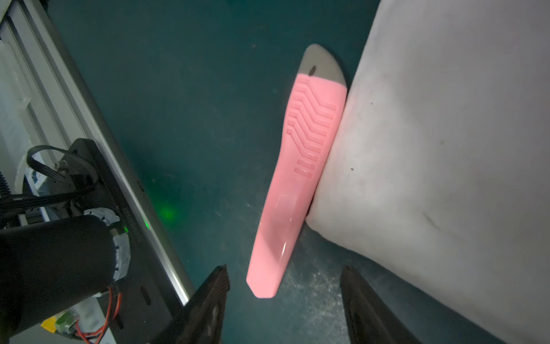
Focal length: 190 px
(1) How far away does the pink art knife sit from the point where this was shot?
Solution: 0.120 metres
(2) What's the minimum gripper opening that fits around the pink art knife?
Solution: 0.028 metres
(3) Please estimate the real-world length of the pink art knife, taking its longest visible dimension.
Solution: 0.152 metres
